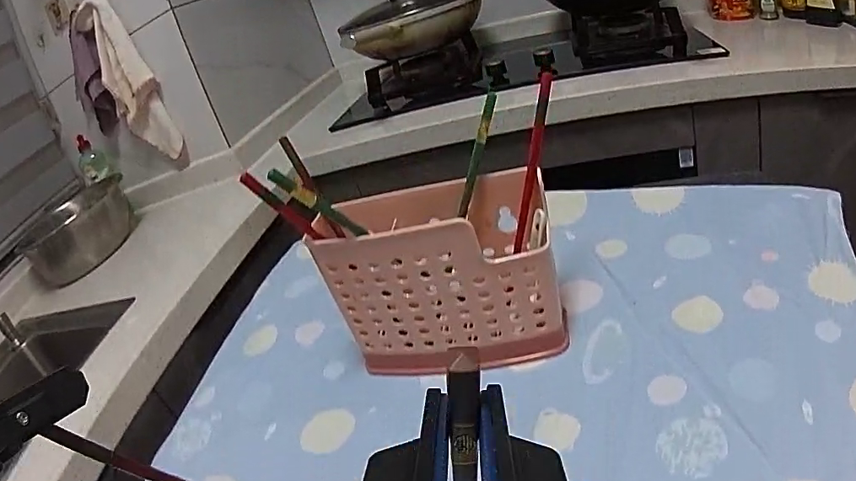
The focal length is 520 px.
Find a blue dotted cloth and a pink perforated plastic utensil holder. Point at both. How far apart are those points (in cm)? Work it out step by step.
Blue dotted cloth: at (736, 382), depth ≈ 35.3 cm
Pink perforated plastic utensil holder: at (431, 283), depth ≈ 39.6 cm
Offset in the image plane ≈ 24.3 cm
Depth offset = 39.6 - 35.3 = 4.3 cm
Distance = √(offset in the image plane² + depth offset²) = √(24.3² + 4.3²) = 24.7 cm
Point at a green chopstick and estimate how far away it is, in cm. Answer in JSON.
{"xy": [487, 112], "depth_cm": 38.2}
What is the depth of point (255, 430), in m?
0.445
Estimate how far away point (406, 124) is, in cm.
87.6
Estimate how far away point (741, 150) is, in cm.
78.6
